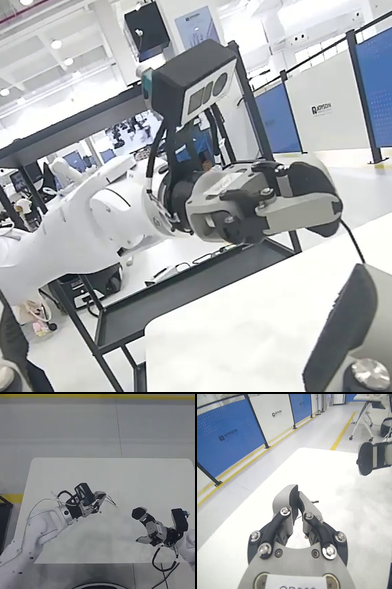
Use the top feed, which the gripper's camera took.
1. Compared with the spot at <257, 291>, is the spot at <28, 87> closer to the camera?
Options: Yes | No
No
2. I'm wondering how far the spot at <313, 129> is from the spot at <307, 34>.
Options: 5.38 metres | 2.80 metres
2.80 metres
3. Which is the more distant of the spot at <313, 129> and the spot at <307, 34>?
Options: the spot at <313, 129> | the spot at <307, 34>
the spot at <307, 34>
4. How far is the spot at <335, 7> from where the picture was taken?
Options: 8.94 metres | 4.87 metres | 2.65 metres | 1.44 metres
4.87 metres
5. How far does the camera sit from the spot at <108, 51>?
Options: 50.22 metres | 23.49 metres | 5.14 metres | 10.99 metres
5.14 metres
